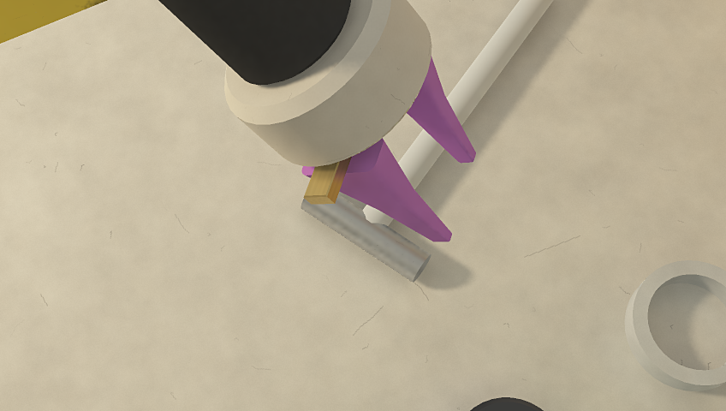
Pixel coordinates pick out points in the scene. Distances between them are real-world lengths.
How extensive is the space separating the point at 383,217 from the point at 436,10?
0.216 m

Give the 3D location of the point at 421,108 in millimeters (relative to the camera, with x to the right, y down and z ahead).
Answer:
(25, -41, 403)

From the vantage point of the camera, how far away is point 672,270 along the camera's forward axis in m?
0.753

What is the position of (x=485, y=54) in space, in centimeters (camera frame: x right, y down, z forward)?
(10.6, -13.0, 82.3)

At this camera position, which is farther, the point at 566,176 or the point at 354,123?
the point at 566,176

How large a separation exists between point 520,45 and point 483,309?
23.9 cm

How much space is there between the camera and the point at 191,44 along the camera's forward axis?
85.4 cm

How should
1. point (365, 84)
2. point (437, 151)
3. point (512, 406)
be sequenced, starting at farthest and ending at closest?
point (437, 151) → point (512, 406) → point (365, 84)

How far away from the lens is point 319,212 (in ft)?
2.533

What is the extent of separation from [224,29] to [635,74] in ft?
1.994

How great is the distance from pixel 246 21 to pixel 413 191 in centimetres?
11.0

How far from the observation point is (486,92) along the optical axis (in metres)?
0.837

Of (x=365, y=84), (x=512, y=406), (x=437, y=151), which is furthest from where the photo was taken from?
(x=437, y=151)

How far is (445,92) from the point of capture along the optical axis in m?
0.837

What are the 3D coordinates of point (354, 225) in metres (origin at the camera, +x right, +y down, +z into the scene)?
(-0.007, 0.016, 0.764)

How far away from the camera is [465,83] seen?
31.98 inches

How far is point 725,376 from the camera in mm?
722

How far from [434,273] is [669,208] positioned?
206mm

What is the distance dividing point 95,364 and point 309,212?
0.206 metres

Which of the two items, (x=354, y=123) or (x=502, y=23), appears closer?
(x=354, y=123)

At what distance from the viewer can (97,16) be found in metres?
0.864

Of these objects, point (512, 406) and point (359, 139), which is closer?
point (359, 139)

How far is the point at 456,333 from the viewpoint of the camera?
75.8 cm
